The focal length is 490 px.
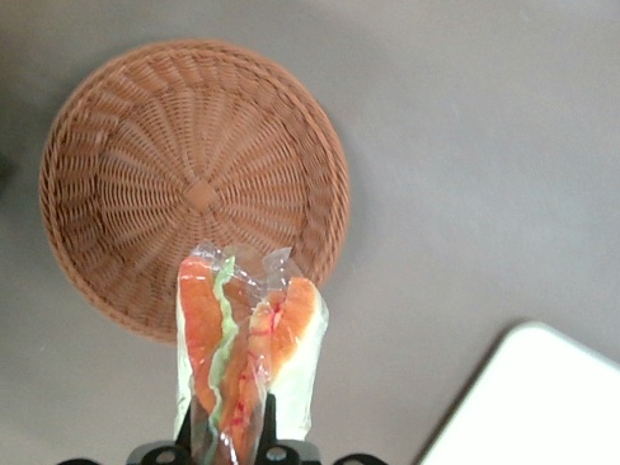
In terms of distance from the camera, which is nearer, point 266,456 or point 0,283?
point 266,456

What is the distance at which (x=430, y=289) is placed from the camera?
21.16 inches

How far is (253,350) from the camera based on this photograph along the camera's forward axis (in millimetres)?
162

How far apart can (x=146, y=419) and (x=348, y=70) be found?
1.448 feet

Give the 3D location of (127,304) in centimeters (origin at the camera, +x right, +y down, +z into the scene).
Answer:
(-18.2, 7.2, 48.9)

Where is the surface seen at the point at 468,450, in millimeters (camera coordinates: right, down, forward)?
(181, 250, 573)

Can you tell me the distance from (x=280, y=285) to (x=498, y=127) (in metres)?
0.392

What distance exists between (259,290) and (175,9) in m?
0.386

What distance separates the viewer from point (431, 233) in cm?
52.5

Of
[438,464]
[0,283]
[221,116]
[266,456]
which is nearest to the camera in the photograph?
[266,456]

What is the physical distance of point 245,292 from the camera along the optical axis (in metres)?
0.185

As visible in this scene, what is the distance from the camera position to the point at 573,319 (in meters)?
0.550

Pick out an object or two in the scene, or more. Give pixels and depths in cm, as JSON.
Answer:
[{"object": "sandwich", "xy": [248, 350], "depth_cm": 16.1}, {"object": "tray", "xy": [576, 432], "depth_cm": 57.3}, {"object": "basket", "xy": [195, 178], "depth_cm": 48.6}]

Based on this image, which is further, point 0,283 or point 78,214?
point 0,283

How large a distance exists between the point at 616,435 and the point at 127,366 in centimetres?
56.3

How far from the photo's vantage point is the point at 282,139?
1.586 feet

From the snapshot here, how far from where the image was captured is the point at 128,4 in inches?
18.45

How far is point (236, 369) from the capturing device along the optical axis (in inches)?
6.03
